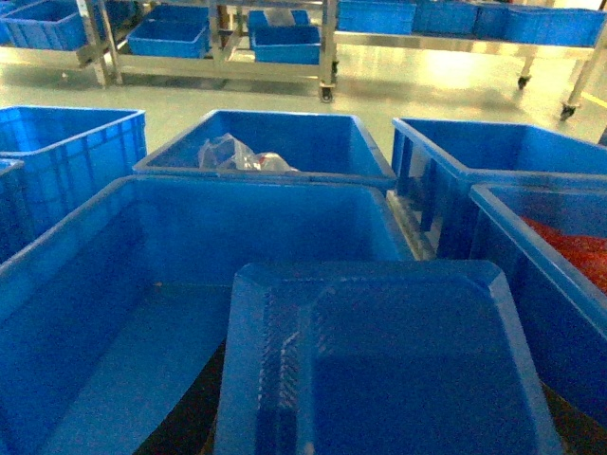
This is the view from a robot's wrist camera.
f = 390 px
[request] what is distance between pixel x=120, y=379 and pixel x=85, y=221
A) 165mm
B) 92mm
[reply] A
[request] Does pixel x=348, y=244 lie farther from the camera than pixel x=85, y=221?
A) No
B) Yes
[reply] B
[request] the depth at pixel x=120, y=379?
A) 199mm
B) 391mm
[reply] B
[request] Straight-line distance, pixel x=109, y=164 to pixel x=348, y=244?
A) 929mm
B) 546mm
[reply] B
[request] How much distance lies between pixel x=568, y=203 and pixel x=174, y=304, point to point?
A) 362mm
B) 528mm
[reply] B
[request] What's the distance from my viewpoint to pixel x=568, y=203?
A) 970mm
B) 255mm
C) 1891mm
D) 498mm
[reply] D
